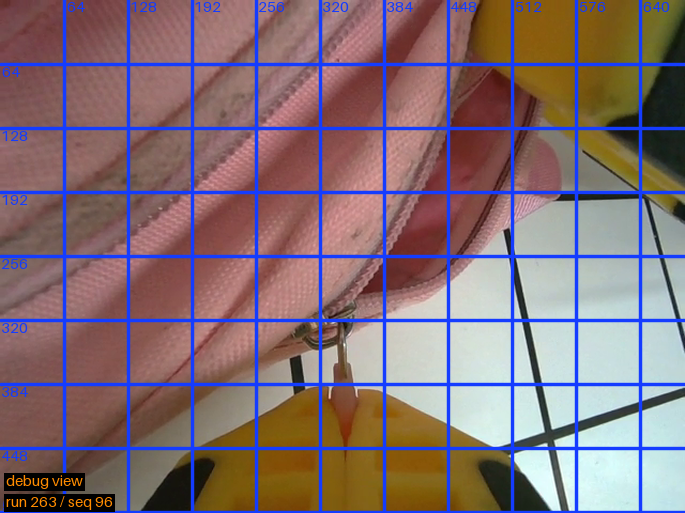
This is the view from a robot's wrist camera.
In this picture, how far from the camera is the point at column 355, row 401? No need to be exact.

roughly 8 centimeters

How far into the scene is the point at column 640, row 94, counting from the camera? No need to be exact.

roughly 5 centimeters

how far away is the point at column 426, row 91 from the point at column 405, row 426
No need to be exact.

roughly 6 centimeters

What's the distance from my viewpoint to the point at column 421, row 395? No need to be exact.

roughly 15 centimeters

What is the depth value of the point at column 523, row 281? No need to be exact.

roughly 18 centimeters

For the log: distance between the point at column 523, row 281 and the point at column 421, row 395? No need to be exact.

roughly 7 centimeters

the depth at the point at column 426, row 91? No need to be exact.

roughly 7 centimeters

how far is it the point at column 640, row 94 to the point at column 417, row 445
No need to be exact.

roughly 6 centimeters

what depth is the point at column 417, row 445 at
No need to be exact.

roughly 7 centimeters

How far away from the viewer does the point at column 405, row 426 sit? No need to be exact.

roughly 7 centimeters

